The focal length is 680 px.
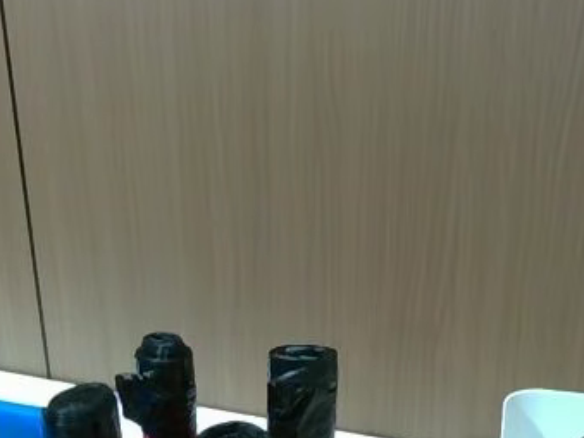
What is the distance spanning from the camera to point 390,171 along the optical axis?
0.59 m

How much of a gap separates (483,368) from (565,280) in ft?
0.36

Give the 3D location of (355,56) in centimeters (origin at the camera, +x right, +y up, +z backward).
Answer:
(5.4, 13.4, -57.5)

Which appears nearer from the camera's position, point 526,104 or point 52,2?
point 526,104

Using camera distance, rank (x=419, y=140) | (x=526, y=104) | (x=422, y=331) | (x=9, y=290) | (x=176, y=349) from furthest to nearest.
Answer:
1. (x=9, y=290)
2. (x=422, y=331)
3. (x=419, y=140)
4. (x=526, y=104)
5. (x=176, y=349)

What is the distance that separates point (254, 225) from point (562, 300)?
28.3 cm

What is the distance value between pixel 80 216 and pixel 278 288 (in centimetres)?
22.1

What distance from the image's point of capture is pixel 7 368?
0.79 m

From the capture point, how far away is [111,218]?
692 millimetres

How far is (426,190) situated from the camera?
0.58m

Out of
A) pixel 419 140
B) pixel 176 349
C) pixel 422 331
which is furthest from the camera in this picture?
pixel 422 331

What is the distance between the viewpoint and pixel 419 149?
0.57 meters

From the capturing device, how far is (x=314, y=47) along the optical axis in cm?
58.5

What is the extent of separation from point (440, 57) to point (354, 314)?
9.38 inches

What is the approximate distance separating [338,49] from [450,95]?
10.1cm

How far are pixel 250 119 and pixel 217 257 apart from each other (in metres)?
0.14

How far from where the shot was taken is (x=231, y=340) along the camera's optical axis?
2.219ft

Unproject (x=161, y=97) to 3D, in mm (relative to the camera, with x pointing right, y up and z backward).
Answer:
(-120, 111, -645)

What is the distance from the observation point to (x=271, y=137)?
61.6 cm

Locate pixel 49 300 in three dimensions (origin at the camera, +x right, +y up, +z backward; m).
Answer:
(-0.263, -0.090, -0.742)

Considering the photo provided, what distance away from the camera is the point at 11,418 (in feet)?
1.80

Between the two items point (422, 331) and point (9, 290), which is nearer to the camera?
point (422, 331)

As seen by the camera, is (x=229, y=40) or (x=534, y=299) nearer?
(x=534, y=299)
